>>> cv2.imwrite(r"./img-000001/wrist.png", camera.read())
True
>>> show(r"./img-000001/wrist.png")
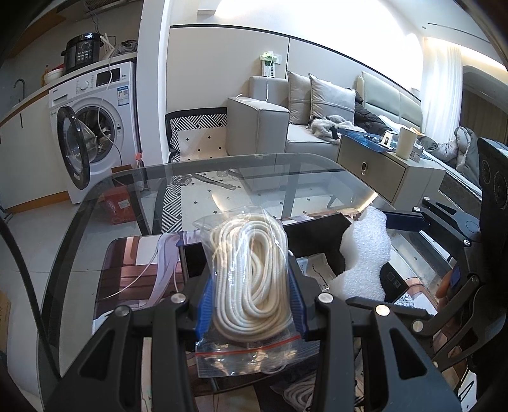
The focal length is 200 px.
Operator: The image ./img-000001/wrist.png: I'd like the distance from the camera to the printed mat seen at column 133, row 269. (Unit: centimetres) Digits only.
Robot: 20.5
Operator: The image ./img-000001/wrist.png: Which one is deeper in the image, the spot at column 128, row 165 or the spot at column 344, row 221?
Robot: spot at column 128, row 165
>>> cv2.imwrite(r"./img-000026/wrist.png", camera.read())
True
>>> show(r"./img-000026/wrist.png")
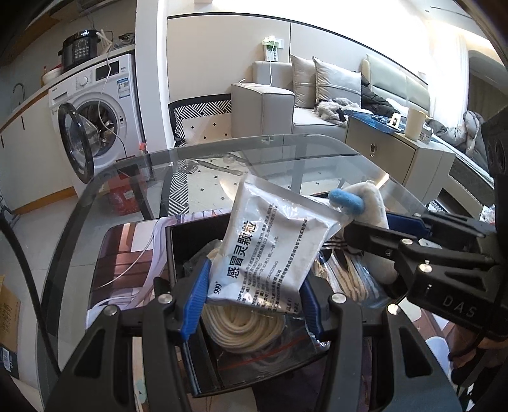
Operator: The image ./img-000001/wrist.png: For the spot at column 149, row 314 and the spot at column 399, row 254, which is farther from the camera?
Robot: spot at column 399, row 254
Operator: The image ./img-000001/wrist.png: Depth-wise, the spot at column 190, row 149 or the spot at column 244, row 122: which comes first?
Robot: spot at column 244, row 122
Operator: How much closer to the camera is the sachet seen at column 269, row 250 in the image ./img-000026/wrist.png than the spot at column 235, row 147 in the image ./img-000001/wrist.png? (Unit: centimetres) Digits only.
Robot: 129.2
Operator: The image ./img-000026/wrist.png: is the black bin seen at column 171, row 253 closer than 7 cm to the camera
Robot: No.
